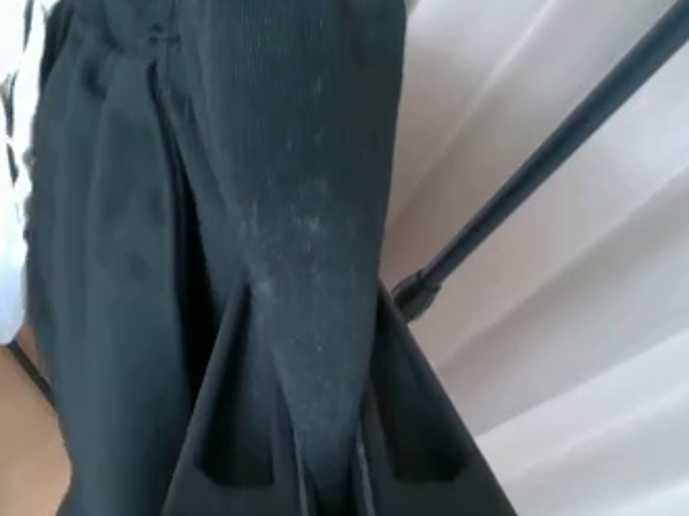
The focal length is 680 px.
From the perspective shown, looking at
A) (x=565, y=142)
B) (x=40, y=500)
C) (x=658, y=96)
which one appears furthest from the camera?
(x=40, y=500)

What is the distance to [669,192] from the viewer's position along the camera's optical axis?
0.724 meters

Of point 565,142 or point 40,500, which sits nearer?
point 565,142

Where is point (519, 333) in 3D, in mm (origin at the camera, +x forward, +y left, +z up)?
(934, -231, -104)

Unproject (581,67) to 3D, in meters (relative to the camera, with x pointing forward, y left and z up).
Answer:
(0.743, -0.242, 0.195)

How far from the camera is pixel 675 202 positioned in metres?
0.724

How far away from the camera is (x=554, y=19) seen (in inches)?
29.14

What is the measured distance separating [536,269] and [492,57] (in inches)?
10.37

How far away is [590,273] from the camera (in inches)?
32.44

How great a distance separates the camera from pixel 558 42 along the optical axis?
2.457ft

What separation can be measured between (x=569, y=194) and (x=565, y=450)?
38.0cm

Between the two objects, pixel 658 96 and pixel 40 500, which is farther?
pixel 40 500

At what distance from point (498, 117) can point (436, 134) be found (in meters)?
0.097

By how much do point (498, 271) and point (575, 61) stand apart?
11.21 inches

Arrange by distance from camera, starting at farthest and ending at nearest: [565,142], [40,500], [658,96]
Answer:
[40,500], [658,96], [565,142]

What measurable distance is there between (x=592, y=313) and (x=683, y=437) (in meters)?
0.179

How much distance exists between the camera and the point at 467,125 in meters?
0.870

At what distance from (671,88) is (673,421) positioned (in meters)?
0.389

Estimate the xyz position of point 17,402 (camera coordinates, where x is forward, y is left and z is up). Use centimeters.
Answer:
(113.0, 59.2, -26.2)

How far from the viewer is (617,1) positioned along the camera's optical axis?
2.276 ft

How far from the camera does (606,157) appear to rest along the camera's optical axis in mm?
762

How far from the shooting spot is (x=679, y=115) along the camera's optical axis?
0.692 m
